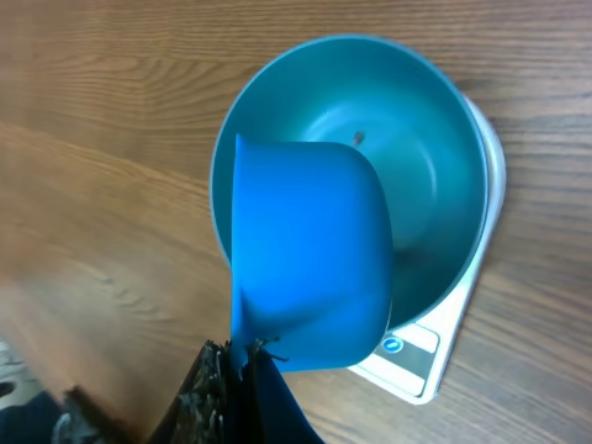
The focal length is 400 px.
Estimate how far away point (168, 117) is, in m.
0.446
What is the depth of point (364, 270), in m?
0.106
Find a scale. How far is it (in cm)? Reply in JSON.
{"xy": [402, 368], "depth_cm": 28.6}
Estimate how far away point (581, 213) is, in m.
0.232
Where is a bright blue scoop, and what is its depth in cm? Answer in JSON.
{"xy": [312, 248], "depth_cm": 10.5}
